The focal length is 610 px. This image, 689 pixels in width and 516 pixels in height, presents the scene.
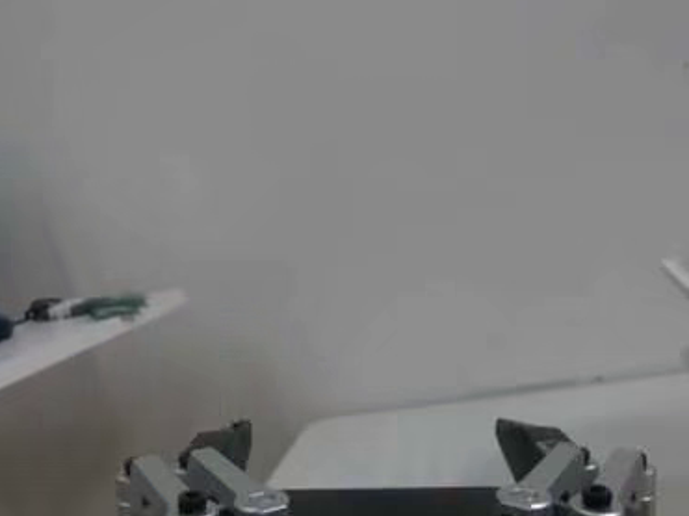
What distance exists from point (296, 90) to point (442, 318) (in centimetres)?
31.9

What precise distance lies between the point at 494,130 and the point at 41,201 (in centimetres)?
59.5

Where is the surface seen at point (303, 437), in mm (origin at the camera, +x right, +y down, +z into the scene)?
(-49, 215, 723)

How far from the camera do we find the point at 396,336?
2.438 ft

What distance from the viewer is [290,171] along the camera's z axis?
740 millimetres

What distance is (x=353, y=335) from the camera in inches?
29.72

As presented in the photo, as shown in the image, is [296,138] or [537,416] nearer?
[537,416]

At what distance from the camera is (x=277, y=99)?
0.729 meters

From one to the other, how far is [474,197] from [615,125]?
164 millimetres

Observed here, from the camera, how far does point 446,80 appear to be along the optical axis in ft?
2.240

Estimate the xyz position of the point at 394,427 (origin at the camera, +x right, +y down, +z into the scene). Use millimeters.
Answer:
(57, 194, 689)

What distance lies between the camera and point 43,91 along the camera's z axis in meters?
0.797

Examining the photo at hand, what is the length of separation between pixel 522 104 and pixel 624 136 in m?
0.112

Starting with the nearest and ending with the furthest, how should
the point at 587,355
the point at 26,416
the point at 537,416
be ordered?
the point at 537,416 < the point at 587,355 < the point at 26,416

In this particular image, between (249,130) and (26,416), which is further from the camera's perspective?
(26,416)

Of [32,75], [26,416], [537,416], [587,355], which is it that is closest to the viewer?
[537,416]

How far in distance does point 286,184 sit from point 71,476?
1.787 feet

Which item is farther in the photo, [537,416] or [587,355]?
[587,355]

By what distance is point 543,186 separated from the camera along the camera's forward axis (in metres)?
0.677

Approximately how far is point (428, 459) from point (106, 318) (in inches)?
13.19

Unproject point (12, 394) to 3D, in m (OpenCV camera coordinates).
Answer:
(-0.488, 0.200, 0.880)

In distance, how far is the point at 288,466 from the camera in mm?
651

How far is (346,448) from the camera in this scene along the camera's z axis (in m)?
0.662
